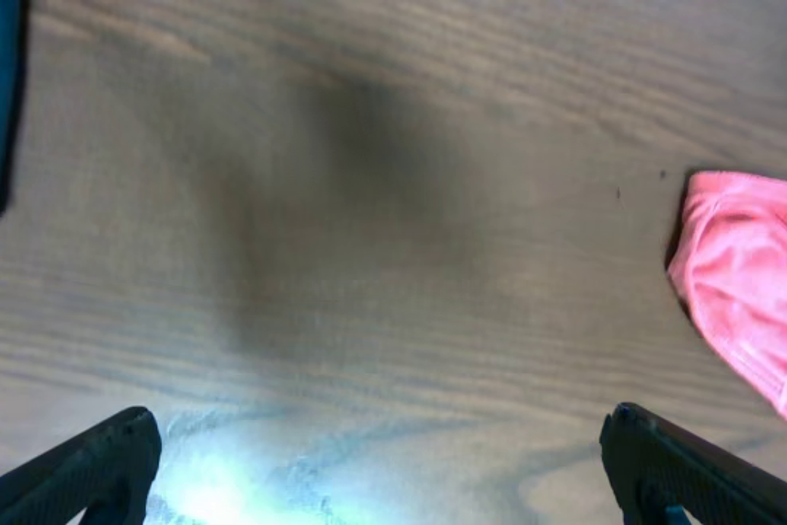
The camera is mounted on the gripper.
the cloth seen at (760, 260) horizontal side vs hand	Right.
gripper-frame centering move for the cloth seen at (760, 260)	0.25 m to the right and 0.06 m down.
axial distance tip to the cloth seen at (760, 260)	0.20 m.
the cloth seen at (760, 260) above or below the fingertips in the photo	Above.
